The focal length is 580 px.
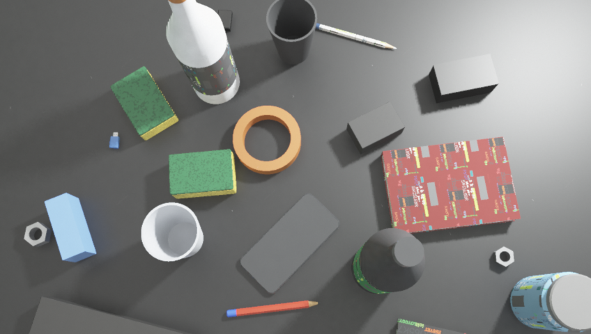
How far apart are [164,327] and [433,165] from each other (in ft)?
1.542

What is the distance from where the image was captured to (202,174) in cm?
87.6

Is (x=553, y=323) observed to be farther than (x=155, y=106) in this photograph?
No

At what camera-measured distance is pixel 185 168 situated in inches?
34.62

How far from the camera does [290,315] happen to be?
86.4 cm

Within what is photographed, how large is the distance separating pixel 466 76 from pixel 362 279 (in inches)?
14.51

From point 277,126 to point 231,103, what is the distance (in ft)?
0.276

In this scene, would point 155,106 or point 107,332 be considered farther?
point 155,106

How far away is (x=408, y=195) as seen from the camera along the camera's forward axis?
34.39 inches

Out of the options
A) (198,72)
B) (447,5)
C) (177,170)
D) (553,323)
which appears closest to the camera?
(553,323)

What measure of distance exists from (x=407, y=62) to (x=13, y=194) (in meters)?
0.667

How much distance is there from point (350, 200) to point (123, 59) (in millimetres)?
445

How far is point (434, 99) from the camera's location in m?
0.935

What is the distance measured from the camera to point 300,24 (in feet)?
3.043

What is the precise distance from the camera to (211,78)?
841 millimetres

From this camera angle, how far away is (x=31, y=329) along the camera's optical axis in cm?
83.7

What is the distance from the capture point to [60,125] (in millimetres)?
942

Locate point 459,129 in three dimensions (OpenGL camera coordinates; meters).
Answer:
(0.262, 0.061, -0.923)

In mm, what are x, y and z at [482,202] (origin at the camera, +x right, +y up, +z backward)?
(281, -53, -868)

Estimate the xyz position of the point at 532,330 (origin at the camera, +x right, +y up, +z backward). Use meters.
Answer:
(0.348, -0.240, -0.850)

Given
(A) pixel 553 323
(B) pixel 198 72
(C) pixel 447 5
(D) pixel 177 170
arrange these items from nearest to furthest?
(A) pixel 553 323 → (B) pixel 198 72 → (D) pixel 177 170 → (C) pixel 447 5

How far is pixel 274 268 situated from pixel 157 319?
0.630ft
